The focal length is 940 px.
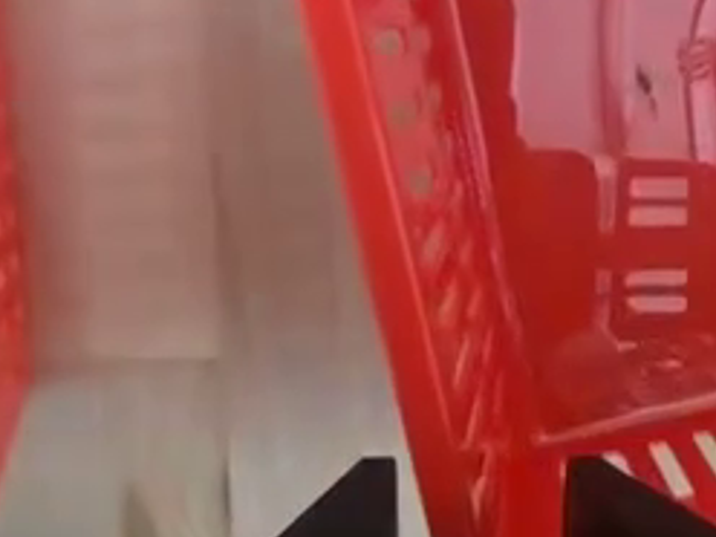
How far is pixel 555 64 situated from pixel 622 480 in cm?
6.5

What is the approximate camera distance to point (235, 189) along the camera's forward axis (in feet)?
0.460

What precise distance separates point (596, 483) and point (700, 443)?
1.85 inches

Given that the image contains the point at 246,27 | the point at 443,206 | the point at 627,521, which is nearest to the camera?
the point at 627,521

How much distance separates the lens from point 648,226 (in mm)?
138

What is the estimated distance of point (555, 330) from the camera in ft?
0.464

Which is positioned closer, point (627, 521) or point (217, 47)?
point (627, 521)

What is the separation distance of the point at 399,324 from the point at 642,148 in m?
0.064

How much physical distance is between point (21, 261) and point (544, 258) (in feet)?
0.248

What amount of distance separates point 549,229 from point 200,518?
0.238 ft

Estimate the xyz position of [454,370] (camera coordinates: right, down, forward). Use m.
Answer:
(0.010, 0.011, 0.099)

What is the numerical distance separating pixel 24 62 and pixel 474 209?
2.60 inches

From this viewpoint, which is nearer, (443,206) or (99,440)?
(443,206)

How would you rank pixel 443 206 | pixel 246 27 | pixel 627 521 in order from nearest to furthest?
pixel 627 521, pixel 443 206, pixel 246 27

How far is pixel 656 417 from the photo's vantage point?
0.465 feet

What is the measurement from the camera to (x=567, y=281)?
0.459 feet

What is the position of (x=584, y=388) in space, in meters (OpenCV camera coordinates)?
(0.035, 0.018, 0.143)

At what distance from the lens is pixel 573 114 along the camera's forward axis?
0.135 metres

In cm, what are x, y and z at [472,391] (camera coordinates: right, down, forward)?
(1.3, 1.4, 10.8)

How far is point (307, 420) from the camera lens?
0.485ft

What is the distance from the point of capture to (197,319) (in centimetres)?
14.5

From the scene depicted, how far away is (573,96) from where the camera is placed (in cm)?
13.5

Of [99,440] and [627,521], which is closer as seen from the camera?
[627,521]
